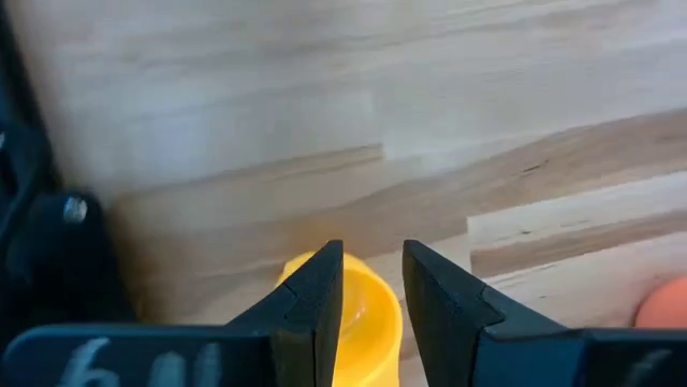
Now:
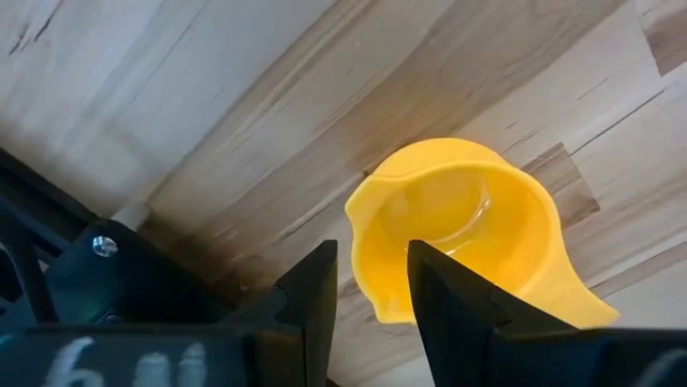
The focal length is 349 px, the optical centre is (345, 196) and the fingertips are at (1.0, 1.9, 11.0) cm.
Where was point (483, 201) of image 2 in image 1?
[361, 306]
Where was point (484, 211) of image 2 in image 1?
[361, 315]
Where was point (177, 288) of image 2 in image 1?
[99, 276]
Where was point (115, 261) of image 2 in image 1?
[70, 228]
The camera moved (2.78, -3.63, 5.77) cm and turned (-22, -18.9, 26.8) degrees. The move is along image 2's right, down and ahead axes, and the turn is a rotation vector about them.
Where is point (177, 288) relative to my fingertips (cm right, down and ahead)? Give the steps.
Match in image 1: (99, 276)
Lens distortion: small
Corrected for the turn = (99, 276) rotated by (22, 18.9, -26.8) degrees = (270, 202)
Disparity in x = 270 - 177 = 93 px
Pixels from centre = 270 - 345 = -75 px
Depth = (focal length × move right - pixels from centre × move ahead) / disparity = (349 × 2.78 - (-75) × 5.77) / 93 = (970.22 - (-432.75)) / 93 = 1402.97 / 93 = 15.1 cm
Right of the camera = (x - centre x) × depth / focal length = (177 - 345) × 15.1 / 349 = -7.3 cm
Down from the camera = (y - centre y) × depth / focal length = (288 - 196) × 15.1 / 349 = 4.0 cm
Offset = (right, down, depth) - fingertips = (-7.3, 4.0, 15.1) - (1.0, 1.9, 11.0) = (-8.3, 2.1, 4.1) cm
Between the fingers? no
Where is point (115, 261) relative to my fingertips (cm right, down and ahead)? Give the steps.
Match in image 1: (70, 228)
Lens distortion: small
Corrected for the turn = (70, 228) rotated by (22, 18.9, -26.8) degrees = (229, 178)
Disparity in x = 229 - 115 = 114 px
Pixels from centre = 229 - 345 = -116 px
Depth = (focal length × move right - pixels from centre × move ahead) / disparity = (349 × 2.78 - (-116) × 5.77) / 114 = (970.22 - (-669.32)) / 114 = 1639.54 / 114 = 14.4 cm
Right of the camera = (x - centre x) × depth / focal length = (115 - 345) × 14.4 / 349 = -9.5 cm
Down from the camera = (y - centre y) × depth / focal length = (261 - 196) × 14.4 / 349 = 2.7 cm
Offset = (right, down, depth) - fingertips = (-9.5, 2.7, 14.4) - (1.0, 1.9, 11.0) = (-10.5, 0.8, 3.4) cm
Between the fingers? no
